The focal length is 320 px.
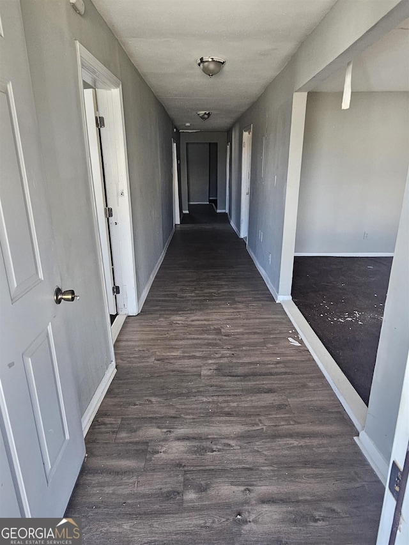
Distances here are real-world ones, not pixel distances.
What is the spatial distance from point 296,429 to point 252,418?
251 mm

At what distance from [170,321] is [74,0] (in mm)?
2372

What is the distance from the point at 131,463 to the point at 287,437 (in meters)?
0.83

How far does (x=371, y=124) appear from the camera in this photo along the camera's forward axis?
181 inches

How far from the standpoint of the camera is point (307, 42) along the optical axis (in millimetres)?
2391

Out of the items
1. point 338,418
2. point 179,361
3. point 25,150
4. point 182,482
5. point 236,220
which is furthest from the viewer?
point 236,220

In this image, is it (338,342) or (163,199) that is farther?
(163,199)

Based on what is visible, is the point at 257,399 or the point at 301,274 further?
the point at 301,274

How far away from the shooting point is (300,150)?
9.87 ft

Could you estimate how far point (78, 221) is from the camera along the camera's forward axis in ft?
5.82

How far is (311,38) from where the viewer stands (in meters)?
2.29

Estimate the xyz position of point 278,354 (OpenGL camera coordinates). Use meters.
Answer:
(0.58, -0.64, -2.53)

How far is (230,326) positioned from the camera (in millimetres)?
2975

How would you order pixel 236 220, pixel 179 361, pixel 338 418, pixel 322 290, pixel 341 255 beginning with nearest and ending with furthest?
pixel 338 418
pixel 179 361
pixel 322 290
pixel 341 255
pixel 236 220

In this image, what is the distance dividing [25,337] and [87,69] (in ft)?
5.73

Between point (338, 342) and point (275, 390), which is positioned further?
point (338, 342)

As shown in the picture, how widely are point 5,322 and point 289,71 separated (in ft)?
10.2

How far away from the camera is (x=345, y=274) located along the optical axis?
4367 millimetres

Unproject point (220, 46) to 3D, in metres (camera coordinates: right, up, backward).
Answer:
(0.13, 1.77, -2.52)

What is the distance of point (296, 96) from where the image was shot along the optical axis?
9.37 feet

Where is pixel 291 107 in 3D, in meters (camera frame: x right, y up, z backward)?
(0.79, 1.52, -2.95)

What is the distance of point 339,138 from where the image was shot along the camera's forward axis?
15.4ft

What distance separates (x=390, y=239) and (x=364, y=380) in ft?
11.9
